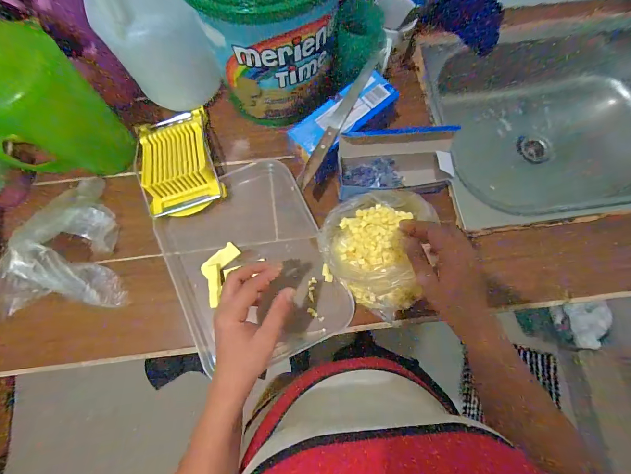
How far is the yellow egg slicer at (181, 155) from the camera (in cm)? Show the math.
Opposite edges: (166, 120), (190, 215)
Actual size parallel to the image plane: about 16.7 cm
Size in pixels = sqrt((190 - 166)^2 + (215 - 120)^2) = 98 px
Focal length: about 290 px
Distance from the camera = focal length * actual size / size in pixels = 290 * 16.7 / 98 = 49.4 cm
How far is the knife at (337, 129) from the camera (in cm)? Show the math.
Opposite edges: (377, 50), (299, 189)
Actual size parallel to the image plane: about 24.1 cm
Size in pixels = sqrt((377 - 299)^2 + (189 - 50)^2) = 159 px
Distance from the camera = focal length * actual size / size in pixels = 290 * 24.1 / 159 = 44.0 cm
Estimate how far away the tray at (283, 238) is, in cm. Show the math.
Opposite edges: (222, 175), (306, 349)
Actual size parallel to the image plane: about 31.0 cm
Size in pixels = sqrt((306 - 222)^2 + (349 - 175)^2) = 193 px
Distance from the camera = focal length * actual size / size in pixels = 290 * 31.0 / 193 = 46.6 cm
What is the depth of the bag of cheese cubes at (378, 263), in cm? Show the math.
Opposite edges: (384, 190), (385, 320)
Actual size parallel to the image plane: about 19.3 cm
Size in pixels = sqrt((385 - 384)^2 + (320 - 190)^2) = 130 px
Distance from the camera = focal length * actual size / size in pixels = 290 * 19.3 / 130 = 43.1 cm
